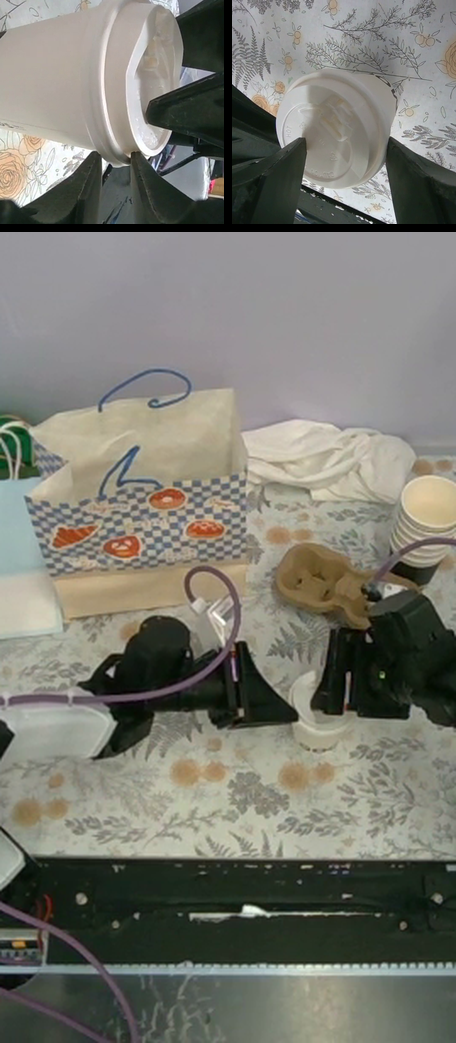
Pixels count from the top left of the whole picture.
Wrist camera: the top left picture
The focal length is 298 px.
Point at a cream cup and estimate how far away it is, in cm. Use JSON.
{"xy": [34, 85], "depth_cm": 14.1}
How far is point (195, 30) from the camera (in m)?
0.190
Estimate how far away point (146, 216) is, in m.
0.078
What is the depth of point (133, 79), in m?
0.131
